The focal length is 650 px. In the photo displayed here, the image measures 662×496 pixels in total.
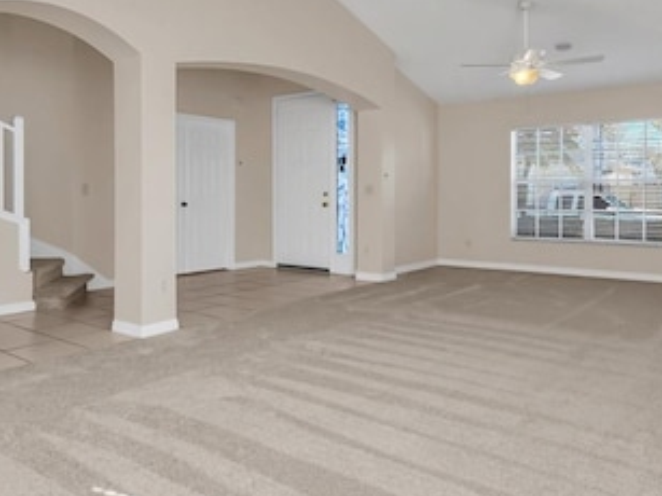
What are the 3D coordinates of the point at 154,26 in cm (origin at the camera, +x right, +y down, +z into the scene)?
(-142, -177, 493)

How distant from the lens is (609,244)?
9445mm

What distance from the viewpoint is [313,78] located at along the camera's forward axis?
7.00 m

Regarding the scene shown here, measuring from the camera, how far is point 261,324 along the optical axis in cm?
574

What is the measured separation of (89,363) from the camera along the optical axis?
14.1ft

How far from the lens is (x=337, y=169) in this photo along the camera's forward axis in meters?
9.16

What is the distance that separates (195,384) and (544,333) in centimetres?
316

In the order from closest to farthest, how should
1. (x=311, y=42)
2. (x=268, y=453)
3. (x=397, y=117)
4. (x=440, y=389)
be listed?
(x=268, y=453) → (x=440, y=389) → (x=311, y=42) → (x=397, y=117)

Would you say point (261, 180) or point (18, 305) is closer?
point (18, 305)

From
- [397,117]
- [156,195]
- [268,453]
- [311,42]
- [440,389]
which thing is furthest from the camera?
[397,117]

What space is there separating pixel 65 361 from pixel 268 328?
178cm

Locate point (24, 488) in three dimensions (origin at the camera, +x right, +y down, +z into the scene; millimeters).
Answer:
(-1215, 947, 2504)

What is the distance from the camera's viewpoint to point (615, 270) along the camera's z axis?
372 inches

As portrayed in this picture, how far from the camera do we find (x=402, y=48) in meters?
8.29

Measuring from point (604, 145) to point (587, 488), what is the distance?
744cm

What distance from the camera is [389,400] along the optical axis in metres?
3.81

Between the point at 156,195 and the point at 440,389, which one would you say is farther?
the point at 156,195

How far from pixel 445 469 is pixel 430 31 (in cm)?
598

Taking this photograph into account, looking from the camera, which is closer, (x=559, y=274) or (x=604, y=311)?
(x=604, y=311)

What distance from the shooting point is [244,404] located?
362cm

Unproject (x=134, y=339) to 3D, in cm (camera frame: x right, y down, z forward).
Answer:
(-155, 71, 499)

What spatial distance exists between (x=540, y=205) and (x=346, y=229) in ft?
9.63

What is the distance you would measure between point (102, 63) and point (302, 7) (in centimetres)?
251
